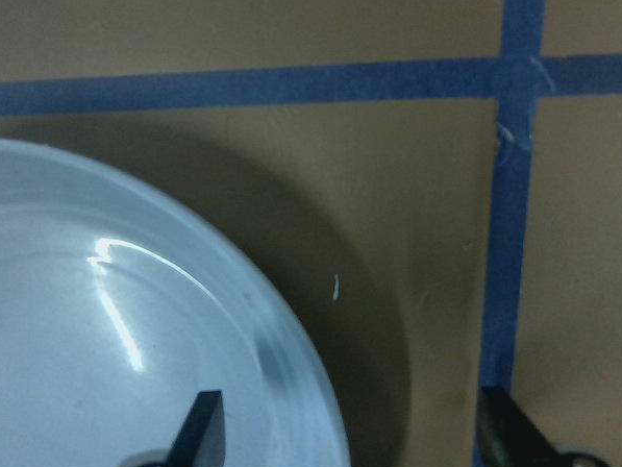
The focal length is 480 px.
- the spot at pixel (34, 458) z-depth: 184 millimeters
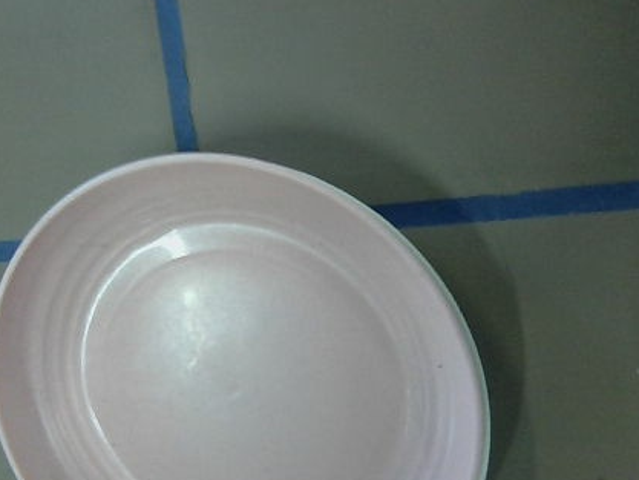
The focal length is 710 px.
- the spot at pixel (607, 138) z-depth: 258 millimeters
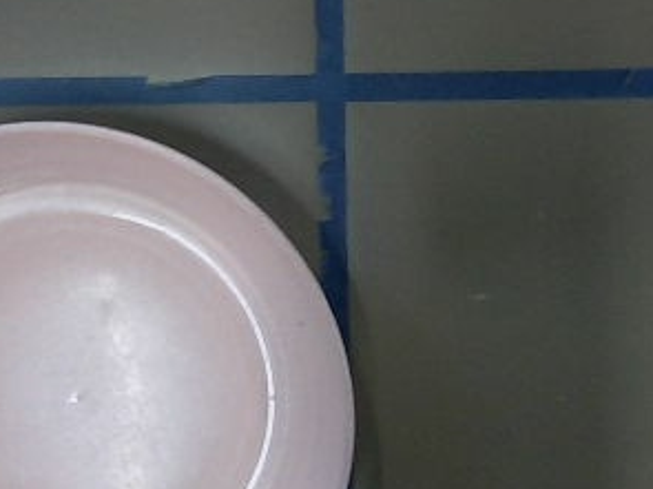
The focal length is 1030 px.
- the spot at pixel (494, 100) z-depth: 357 millimeters
